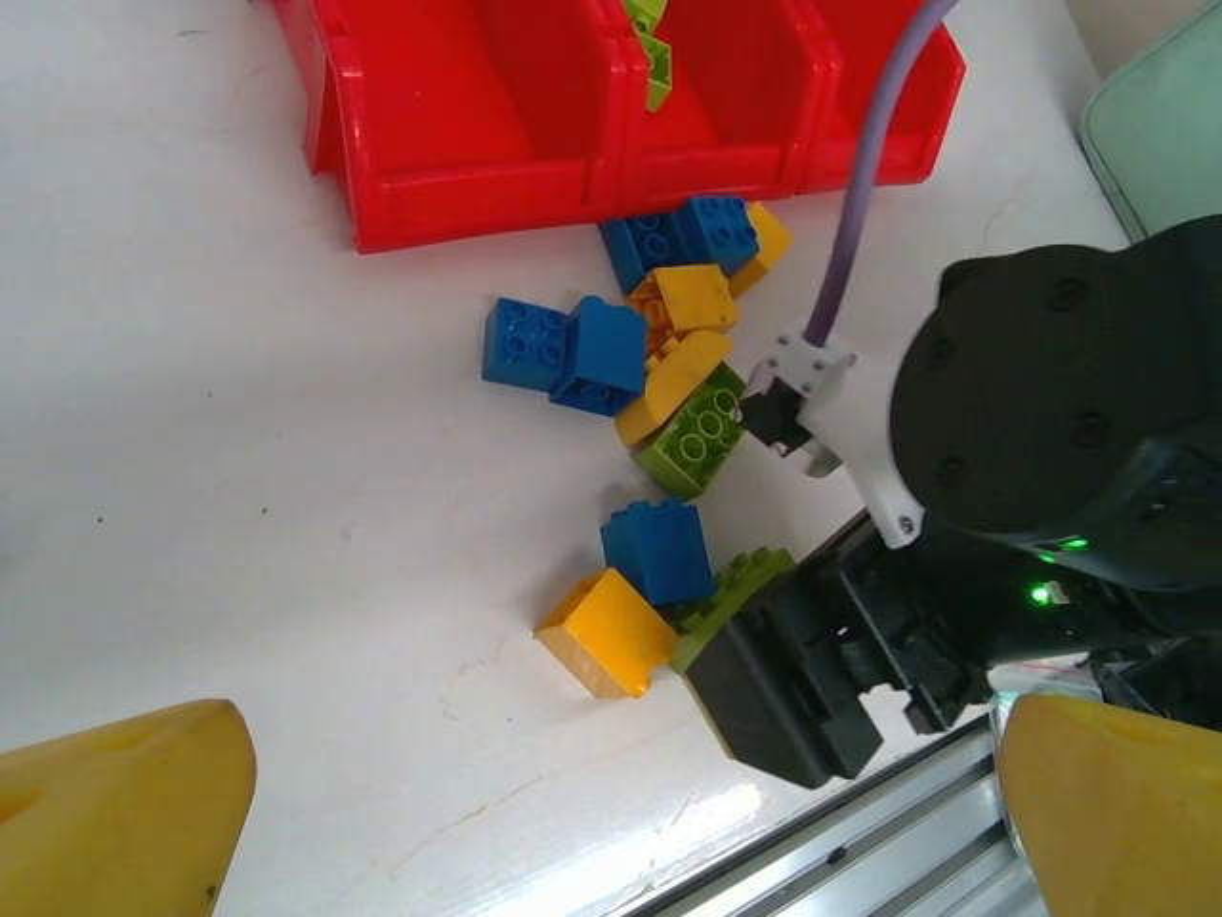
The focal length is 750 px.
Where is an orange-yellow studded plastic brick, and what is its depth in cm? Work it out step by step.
Pixel: (604, 631)
Endpoints: (574, 676), (646, 604)
Apparent size = √((646 − 574)² + (676 − 604)²) = 102 px
Physical size ≈ 4.1 cm
Distance from the camera = focal length × physical size ÷ apparent size = 750 × 4.1 ÷ 102 = 30.1 cm
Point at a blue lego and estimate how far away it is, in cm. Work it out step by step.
Pixel: (524, 335)
Endpoints: (516, 386), (532, 306)
Apparent size = √((532 − 516)² + (386 − 306)²) = 82 px
Physical size ≈ 3.5 cm
Distance from the camera = focal length × physical size ÷ apparent size = 750 × 3.5 ÷ 82 = 32.0 cm
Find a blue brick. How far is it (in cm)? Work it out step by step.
Pixel: (652, 543)
Endpoints: (643, 500), (668, 604)
Apparent size = √((668 − 643)² + (604 − 500)²) = 107 px
Physical size ≈ 4.3 cm
Distance from the camera = focal length × physical size ÷ apparent size = 750 × 4.3 ÷ 107 = 30.1 cm
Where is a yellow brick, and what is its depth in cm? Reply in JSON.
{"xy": [774, 237], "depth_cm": 38.7}
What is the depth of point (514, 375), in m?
0.32
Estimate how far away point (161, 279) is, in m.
0.28
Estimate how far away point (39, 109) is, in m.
0.28
